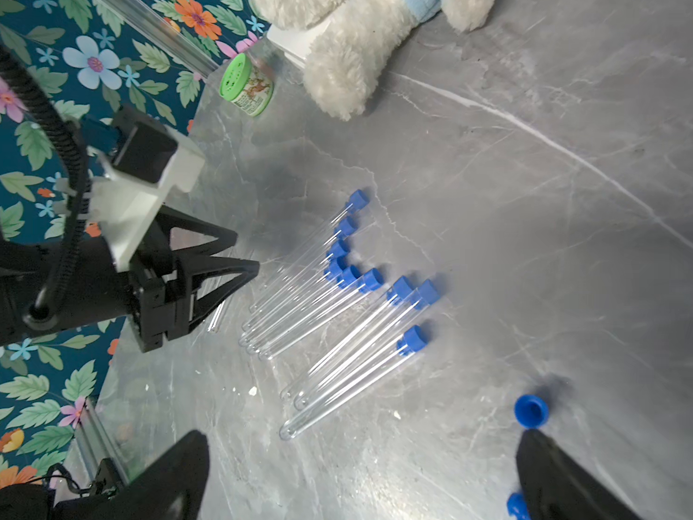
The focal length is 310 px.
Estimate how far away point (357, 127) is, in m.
0.336
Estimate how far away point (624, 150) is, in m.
0.180
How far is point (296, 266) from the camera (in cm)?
33.8
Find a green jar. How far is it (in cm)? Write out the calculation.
Location: (247, 89)
Opposite edges: (226, 70), (269, 99)
Span in pixels = √((269 - 226)² + (99 - 70)²) = 52 px
True span ≈ 7.5 cm
Depth = focal length × true span / span in pixels = 310 × 7.5 / 52 = 44.7 cm
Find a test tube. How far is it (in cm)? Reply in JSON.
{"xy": [397, 354], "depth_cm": 23.4}
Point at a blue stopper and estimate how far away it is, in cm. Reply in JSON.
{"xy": [531, 408], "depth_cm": 16.9}
